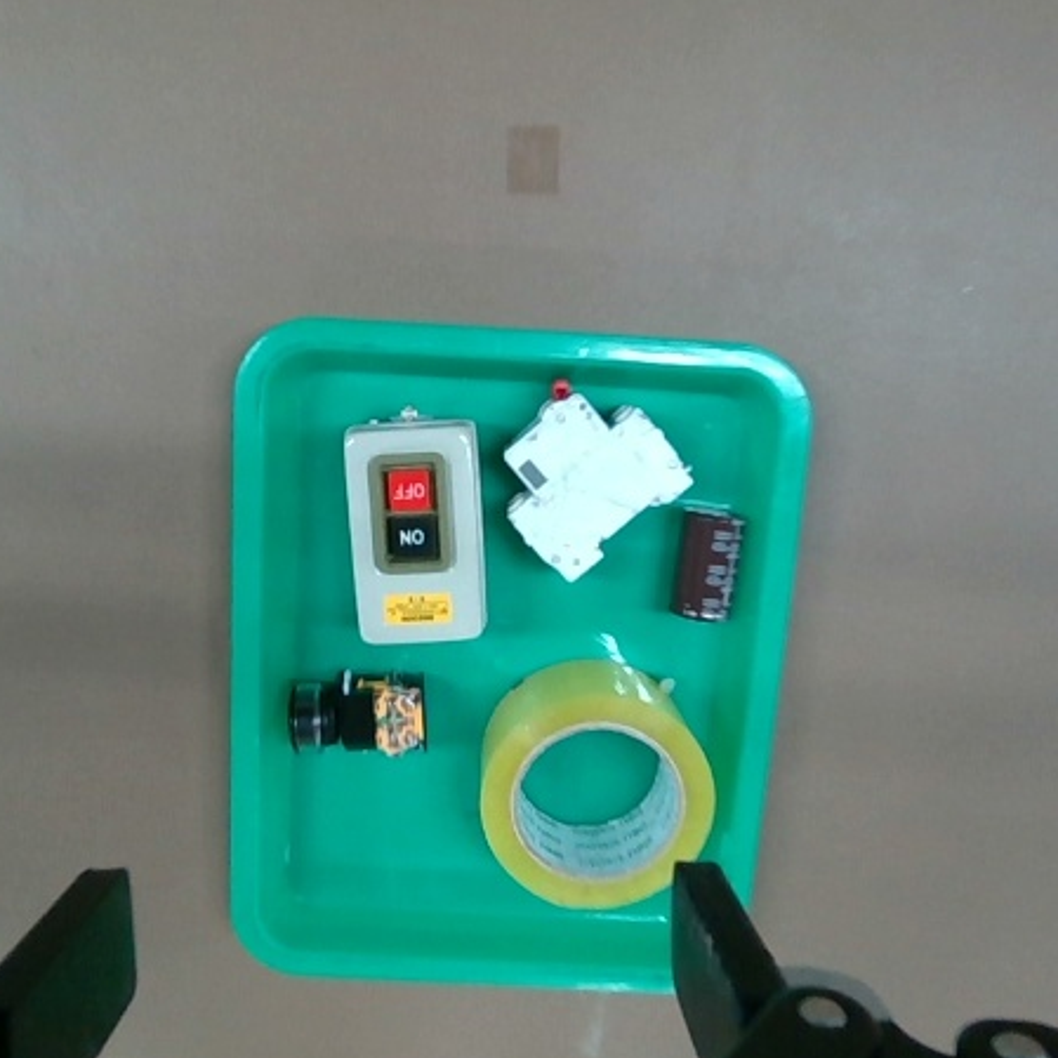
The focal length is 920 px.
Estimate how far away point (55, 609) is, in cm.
46.3
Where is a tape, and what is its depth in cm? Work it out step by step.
Pixel: (611, 863)
Edges: (534, 674), (645, 895)
Apparent span = sqrt((645 - 534)**2 + (895 - 674)**2) = 247 px
Real span ~ 11.9 cm
Distance from the camera = focal length * real span / apparent span = 920 * 11.9 / 247 = 44.3 cm
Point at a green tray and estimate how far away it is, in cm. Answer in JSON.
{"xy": [366, 870], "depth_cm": 49.0}
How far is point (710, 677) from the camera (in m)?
0.47
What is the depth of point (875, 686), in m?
0.47
